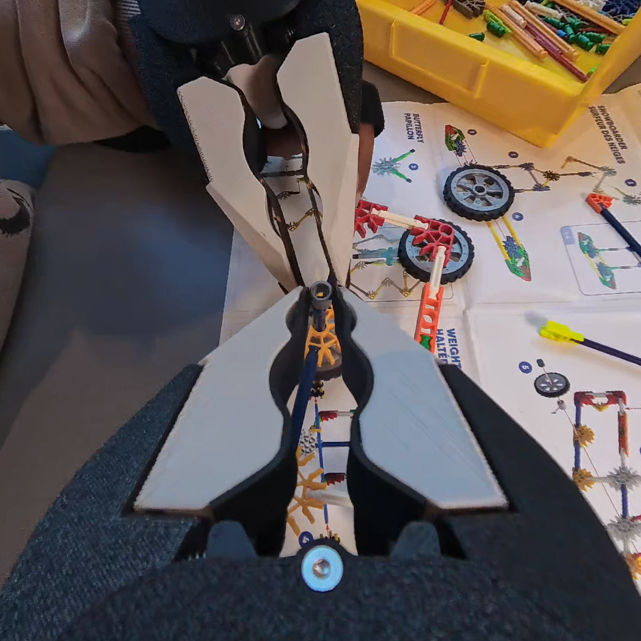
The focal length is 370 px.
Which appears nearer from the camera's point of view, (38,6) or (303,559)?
(303,559)

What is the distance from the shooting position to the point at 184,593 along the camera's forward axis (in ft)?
0.159

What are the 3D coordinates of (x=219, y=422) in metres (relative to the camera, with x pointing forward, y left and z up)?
(0.079, 0.021, -0.022)

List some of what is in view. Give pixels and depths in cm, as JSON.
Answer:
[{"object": "grey spacer", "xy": [321, 292], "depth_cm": 14.9}]

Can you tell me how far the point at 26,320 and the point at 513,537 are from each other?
0.914 feet

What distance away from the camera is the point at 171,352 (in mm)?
218

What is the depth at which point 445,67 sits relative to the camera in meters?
0.262

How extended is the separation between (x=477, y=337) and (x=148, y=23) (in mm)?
213

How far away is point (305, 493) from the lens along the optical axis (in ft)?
0.585

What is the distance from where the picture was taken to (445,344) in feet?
0.682

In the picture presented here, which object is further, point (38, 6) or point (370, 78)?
point (370, 78)

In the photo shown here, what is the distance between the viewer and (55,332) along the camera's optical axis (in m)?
0.229

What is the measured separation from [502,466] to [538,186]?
0.814ft

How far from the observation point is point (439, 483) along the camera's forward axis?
0.066 meters

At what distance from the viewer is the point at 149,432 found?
7.6 cm

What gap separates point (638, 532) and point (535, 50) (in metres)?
0.352

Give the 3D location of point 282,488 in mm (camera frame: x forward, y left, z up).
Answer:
(71, 7, -32)
